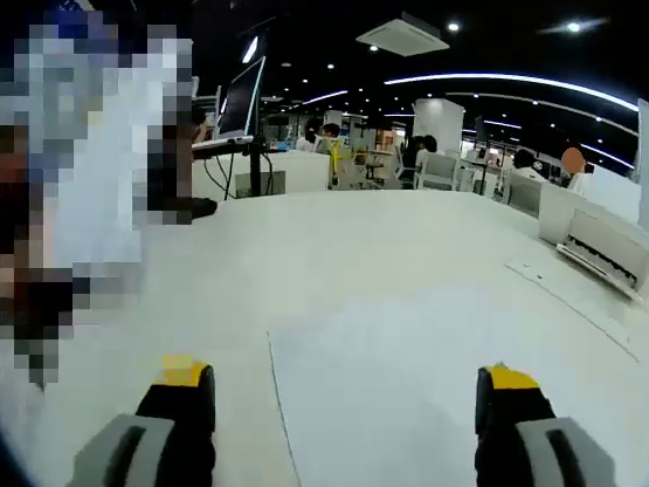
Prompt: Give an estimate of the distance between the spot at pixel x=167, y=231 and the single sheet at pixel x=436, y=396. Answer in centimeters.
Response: about 43.5cm

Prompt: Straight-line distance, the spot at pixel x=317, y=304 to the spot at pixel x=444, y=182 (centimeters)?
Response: about 311.1cm

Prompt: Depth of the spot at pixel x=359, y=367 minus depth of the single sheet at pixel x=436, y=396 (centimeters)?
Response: about 2.6cm

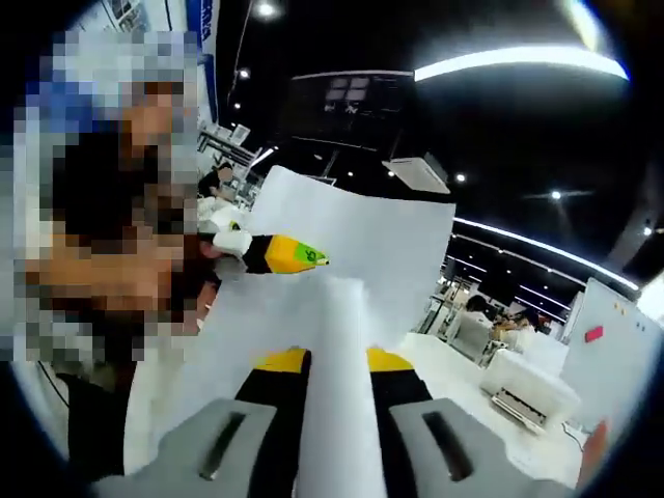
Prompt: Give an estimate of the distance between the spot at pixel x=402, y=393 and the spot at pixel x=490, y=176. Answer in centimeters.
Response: about 356.2cm

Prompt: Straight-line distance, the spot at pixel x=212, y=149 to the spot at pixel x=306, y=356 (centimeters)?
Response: about 487.7cm

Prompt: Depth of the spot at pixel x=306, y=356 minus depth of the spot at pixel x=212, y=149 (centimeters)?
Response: about -359.3cm

